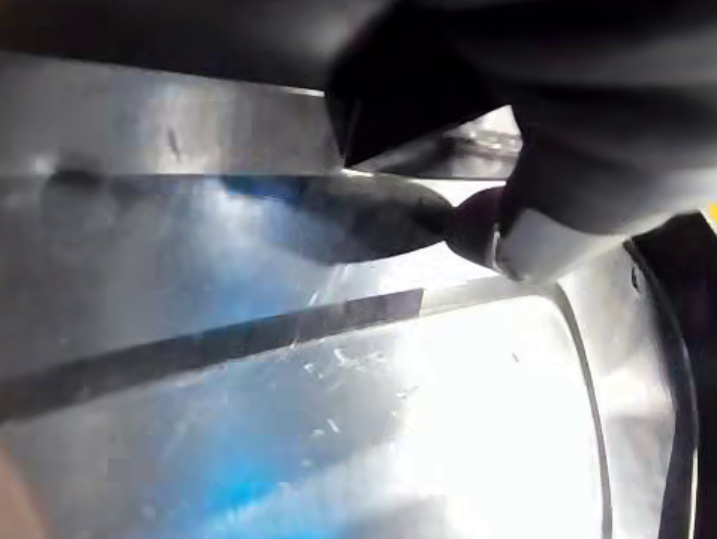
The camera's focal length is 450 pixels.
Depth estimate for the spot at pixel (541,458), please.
About 12.8 centimetres
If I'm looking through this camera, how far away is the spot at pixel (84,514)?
About 7.8 centimetres
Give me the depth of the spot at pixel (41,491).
About 7.5 centimetres
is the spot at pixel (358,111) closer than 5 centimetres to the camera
Nope
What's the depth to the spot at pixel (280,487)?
About 9.3 centimetres
